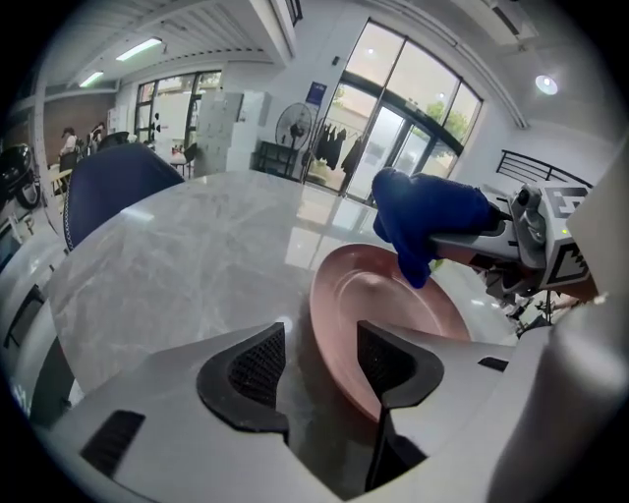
The range from the camera to the spot at pixel column 188, row 247 is 0.15 m.
Seen from the camera, the spot at pixel column 339, row 208 lies at a depth of 0.45 m.
The camera is separated from the spot at pixel column 233, row 164 by 2.37 m.
In terms of distance to the camera, between the spot at pixel column 244, row 127 and the spot at pixel column 295, row 160 the larger belongs to the spot at pixel column 295, row 160.
Out of the spot at pixel column 349, row 154 and the spot at pixel column 213, row 271, the one further from the camera is the spot at pixel column 349, row 154.
